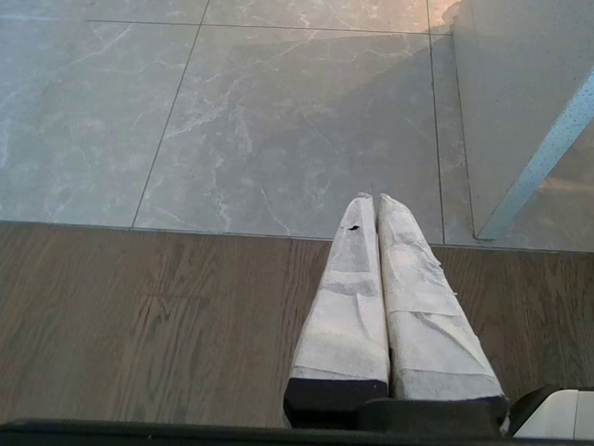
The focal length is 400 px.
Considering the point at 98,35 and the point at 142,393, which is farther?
the point at 98,35

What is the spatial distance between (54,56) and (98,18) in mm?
173

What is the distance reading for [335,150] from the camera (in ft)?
2.945

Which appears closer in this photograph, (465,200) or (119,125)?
(465,200)

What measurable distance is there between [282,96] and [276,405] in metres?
0.690

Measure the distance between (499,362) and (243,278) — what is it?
480mm

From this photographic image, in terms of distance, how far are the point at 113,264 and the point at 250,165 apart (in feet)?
1.104

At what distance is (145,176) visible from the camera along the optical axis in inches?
35.34

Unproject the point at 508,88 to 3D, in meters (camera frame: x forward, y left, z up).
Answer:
(0.635, -0.349, 0.222)

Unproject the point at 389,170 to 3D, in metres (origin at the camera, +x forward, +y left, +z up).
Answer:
(0.863, -0.201, 0.115)

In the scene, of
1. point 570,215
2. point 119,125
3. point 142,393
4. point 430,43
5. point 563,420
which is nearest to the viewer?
point 563,420

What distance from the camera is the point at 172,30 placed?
1135 millimetres

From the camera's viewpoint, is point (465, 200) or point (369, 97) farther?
point (369, 97)

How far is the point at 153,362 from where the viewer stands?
70.6cm

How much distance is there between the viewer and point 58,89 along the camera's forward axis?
3.435 feet

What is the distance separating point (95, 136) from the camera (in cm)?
96.5

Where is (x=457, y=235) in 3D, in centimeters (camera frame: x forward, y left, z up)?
(77.4, -32.0, -2.6)

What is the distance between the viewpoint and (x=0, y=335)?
757mm

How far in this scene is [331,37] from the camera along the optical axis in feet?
3.547

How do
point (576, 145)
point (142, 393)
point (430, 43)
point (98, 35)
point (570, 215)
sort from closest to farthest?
point (142, 393)
point (570, 215)
point (576, 145)
point (430, 43)
point (98, 35)

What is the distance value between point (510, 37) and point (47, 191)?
3.115 ft

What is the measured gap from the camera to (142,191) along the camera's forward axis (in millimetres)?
880

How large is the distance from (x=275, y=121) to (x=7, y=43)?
2.538 feet
